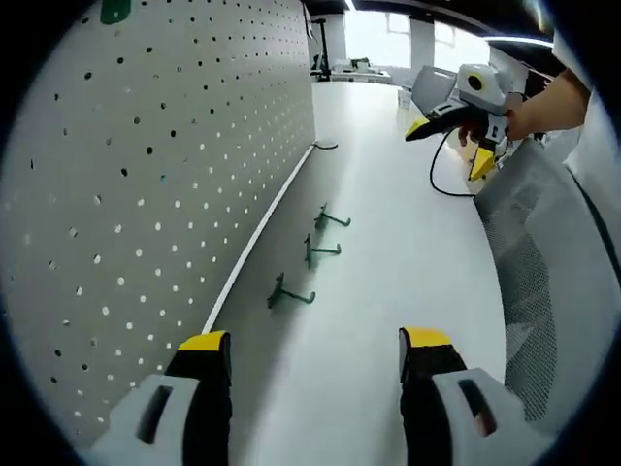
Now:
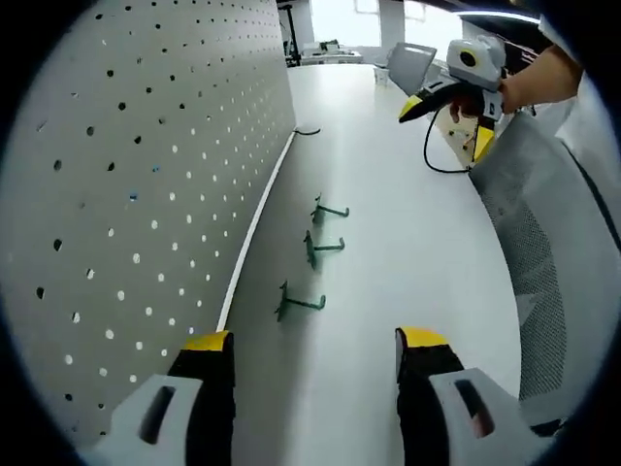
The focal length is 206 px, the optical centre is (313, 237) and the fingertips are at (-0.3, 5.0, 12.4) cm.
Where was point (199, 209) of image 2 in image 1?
[201, 216]
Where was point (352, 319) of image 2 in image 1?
[339, 316]
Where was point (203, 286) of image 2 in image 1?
[196, 286]
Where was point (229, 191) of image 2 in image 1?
[233, 203]
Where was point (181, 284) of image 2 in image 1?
[176, 282]
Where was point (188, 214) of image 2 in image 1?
[190, 221]
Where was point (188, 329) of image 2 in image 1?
[177, 322]
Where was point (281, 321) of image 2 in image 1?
[272, 309]
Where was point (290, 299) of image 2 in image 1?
[283, 290]
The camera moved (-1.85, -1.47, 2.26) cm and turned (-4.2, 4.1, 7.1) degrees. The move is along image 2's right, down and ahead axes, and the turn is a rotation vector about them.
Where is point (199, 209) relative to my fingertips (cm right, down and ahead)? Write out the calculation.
Same point in image 1: (201, 216)
Lens distortion: too large to triangulate
Estimated depth ≈ 15.5 cm
Right of the camera ≈ -9.7 cm
Down from the camera ≈ -2.4 cm
Offset = (right, down, depth) - fingertips = (-9.7, -2.4, 15.5) - (-0.3, 5.0, 12.4) = (-9.4, -7.4, 3.1) cm
If I closed now, would that point be between the fingertips? no
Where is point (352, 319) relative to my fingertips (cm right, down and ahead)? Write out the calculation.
Same point in image 1: (339, 316)
Lens distortion: small
With the camera's turn undone = (339, 316) rotated by (4.2, -4.1, -7.1) degrees = (332, 296)
Parallax in y = 296 - 319 = -23 px
Pixels from centre = 296 - 237 = 59 px
Depth = (focal length × move down - pixels from centre × move ahead) / parallax = (206 × (-1.47) - 59 × 2.26) / (-23) = (-302.82 - 133.34) / (-23) = -436.16 / (-23) = 19.0 cm
Right of the camera ≈ 3.9 cm
Down from the camera ≈ 8.2 cm
Offset = (right, down, depth) - fingertips = (3.9, 8.2, 19.0) - (-0.3, 5.0, 12.4) = (4.2, 3.2, 6.6) cm
If I closed now, would that point be between the fingertips? no
